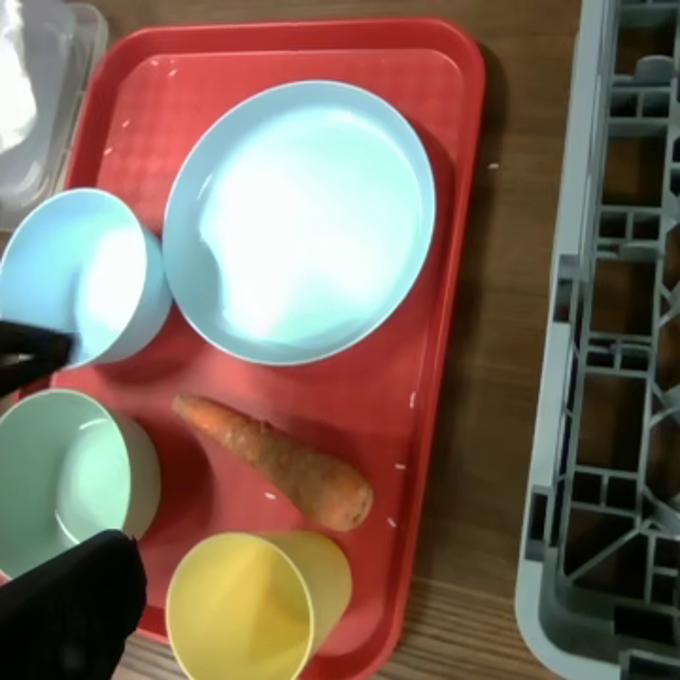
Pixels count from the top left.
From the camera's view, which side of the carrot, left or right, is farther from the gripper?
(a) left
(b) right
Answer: a
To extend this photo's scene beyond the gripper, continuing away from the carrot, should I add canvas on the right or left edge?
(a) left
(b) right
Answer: b
